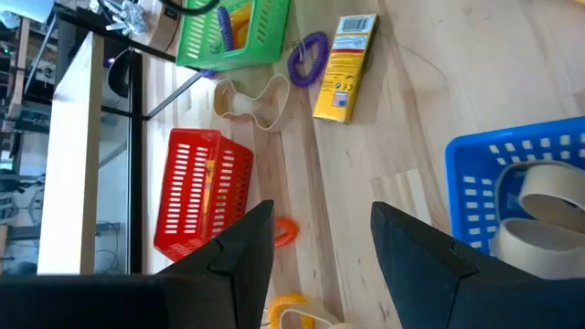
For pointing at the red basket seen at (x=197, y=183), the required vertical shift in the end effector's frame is down.
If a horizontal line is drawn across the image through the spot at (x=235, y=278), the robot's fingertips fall above it.
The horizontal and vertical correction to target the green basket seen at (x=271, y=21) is 3.6cm left and 9.3cm up.
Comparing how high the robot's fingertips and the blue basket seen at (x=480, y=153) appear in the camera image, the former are lower.
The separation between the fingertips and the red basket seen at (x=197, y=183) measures 32.1cm.
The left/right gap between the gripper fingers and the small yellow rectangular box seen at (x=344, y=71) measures 3.3cm right.
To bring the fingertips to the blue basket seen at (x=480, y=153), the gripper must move 8.9cm right, 0.8cm up and 5.3cm forward.
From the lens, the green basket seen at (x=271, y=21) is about 31.2cm away.
